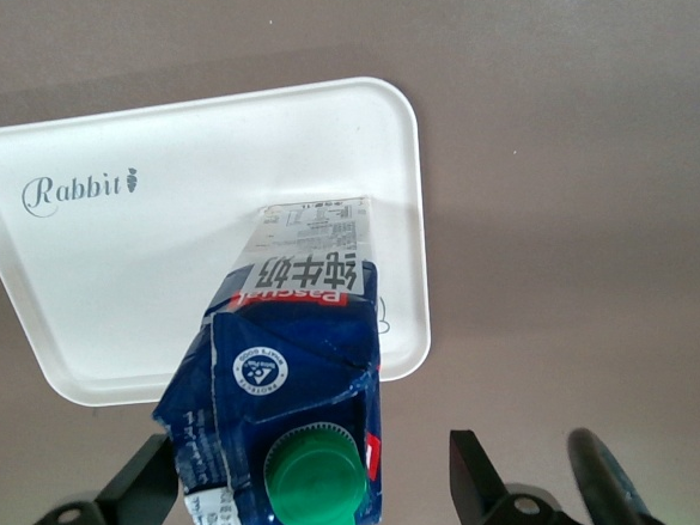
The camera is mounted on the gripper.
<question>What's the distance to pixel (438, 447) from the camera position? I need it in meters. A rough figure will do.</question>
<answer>0.39 meters</answer>
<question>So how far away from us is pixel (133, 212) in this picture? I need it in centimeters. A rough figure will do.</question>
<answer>32 centimeters</answer>
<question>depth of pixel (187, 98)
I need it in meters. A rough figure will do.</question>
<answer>0.29 meters</answer>
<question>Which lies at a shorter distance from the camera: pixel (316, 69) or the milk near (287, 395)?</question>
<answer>The milk near (287, 395)</answer>
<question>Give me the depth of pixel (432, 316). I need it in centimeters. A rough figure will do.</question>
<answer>35 centimeters</answer>
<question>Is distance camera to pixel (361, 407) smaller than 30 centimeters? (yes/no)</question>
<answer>Yes</answer>
